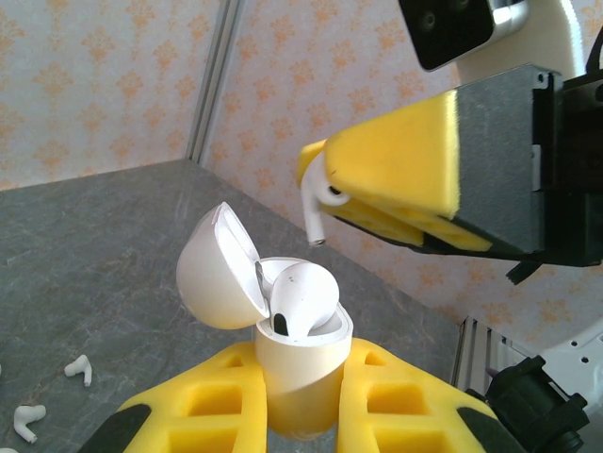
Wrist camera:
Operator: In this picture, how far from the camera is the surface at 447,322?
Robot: 691 mm.
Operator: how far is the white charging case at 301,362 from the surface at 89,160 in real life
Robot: 753 mm.
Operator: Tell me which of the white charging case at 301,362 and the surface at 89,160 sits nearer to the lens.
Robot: The white charging case at 301,362.
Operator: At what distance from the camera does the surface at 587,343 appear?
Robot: 381 mm.
